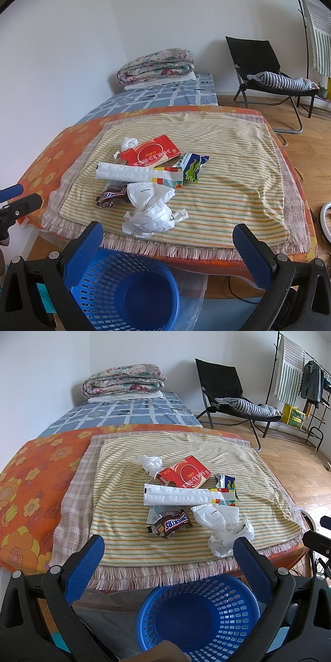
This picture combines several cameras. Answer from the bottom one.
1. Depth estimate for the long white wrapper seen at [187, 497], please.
307 millimeters
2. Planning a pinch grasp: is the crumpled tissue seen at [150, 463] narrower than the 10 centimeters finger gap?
yep
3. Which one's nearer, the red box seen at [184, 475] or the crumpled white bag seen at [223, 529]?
the crumpled white bag
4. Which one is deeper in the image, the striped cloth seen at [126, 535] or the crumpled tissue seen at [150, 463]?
the crumpled tissue
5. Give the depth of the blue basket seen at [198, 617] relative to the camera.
390 millimeters
